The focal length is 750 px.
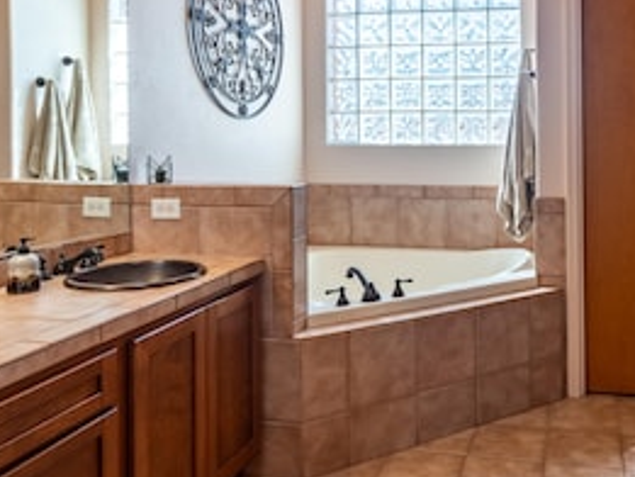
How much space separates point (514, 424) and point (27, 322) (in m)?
2.15

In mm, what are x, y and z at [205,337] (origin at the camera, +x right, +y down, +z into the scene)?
(-337, 293, 2369)

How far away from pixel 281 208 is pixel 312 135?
212 cm

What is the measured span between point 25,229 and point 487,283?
1928 millimetres

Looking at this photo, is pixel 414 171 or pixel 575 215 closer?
pixel 575 215

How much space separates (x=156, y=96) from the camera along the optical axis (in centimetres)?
317

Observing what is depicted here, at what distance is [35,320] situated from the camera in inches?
75.5

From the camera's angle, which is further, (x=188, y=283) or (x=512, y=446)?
(x=512, y=446)

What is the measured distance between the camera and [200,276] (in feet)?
7.97

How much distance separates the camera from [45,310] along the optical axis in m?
2.02

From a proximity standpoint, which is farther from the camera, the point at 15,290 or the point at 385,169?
the point at 385,169

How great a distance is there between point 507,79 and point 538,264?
1353 mm

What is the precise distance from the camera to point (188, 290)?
89.0 inches

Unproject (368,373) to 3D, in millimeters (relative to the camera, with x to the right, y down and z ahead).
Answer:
(202, 502, 2894)

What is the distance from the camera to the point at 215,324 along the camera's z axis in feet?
7.96

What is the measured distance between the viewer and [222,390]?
2.51 metres

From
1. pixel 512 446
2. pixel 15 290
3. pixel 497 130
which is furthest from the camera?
pixel 497 130

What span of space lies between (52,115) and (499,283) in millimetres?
2003

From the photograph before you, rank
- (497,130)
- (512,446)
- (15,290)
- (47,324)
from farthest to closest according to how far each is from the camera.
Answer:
(497,130), (512,446), (15,290), (47,324)

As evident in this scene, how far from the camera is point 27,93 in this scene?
2418 mm

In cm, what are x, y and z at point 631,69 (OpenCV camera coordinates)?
(148, -80, 335)

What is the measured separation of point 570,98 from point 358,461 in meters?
1.88

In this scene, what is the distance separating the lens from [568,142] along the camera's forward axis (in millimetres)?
3419
